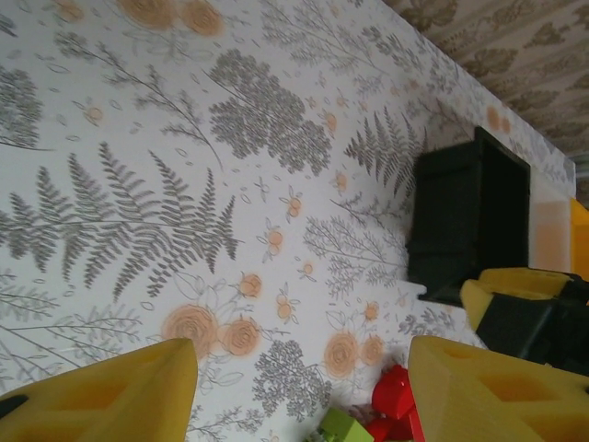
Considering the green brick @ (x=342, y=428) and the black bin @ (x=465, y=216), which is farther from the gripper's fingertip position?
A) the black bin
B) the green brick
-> A)
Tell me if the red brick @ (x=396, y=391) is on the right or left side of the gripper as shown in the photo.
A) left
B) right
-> B)
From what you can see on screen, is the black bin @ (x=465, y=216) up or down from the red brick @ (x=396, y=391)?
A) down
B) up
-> B)
